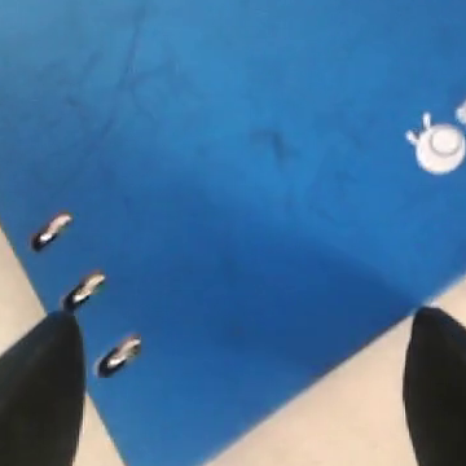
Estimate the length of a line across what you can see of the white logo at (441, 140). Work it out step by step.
True span ≈ 1.0 cm
Endpoints: (418, 164), (455, 126)
Span in pixels = sqrt((455 - 418)^2 + (164 - 126)^2) = 53 px
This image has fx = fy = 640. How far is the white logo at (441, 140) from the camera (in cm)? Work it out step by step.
Depth = focal length * true span / span in pixels = 640 * 1.0 / 53 = 12.1 cm
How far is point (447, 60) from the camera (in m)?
0.132
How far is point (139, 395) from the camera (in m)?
0.151
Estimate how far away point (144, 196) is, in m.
0.158
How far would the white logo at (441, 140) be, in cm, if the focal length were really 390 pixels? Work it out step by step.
Depth = focal length * true span / span in pixels = 390 * 1.0 / 53 = 7.4 cm
